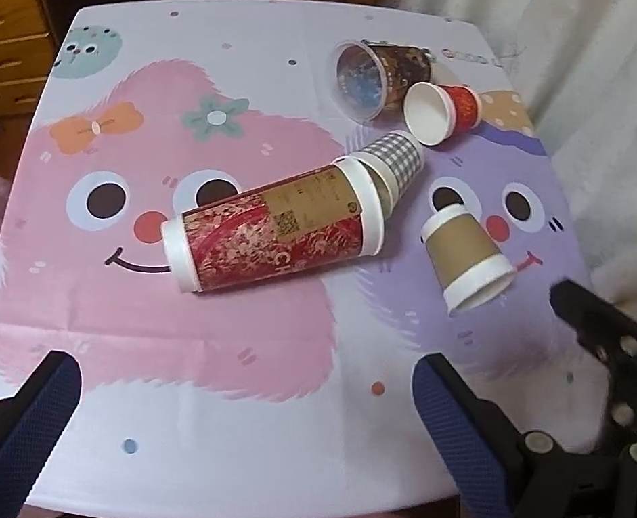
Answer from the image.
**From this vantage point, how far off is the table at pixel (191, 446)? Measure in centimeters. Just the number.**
29.6

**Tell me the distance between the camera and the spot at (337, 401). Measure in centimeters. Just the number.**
33.4

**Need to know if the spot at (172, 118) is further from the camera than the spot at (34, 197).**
Yes.

